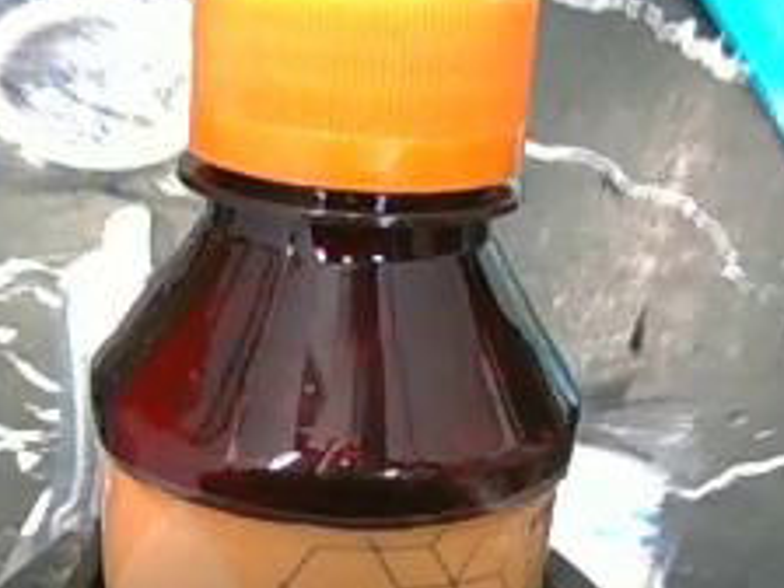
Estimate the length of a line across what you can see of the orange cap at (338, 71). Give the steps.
Actual size ~ 2.8 cm
Edges: (194, 61), (530, 85)
Apparent size = sqrt((530 - 194)**2 + (85 - 61)**2) = 337 px
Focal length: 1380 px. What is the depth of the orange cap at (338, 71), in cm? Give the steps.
Distance = focal length * actual size / apparent size = 1380 * 2.8 / 337 = 11.5 cm
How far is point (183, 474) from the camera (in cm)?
11.4
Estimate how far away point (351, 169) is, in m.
0.108
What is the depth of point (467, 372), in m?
0.114
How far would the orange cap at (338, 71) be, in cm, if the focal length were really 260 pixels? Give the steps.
Distance = focal length * actual size / apparent size = 260 * 2.8 / 337 = 2.2 cm
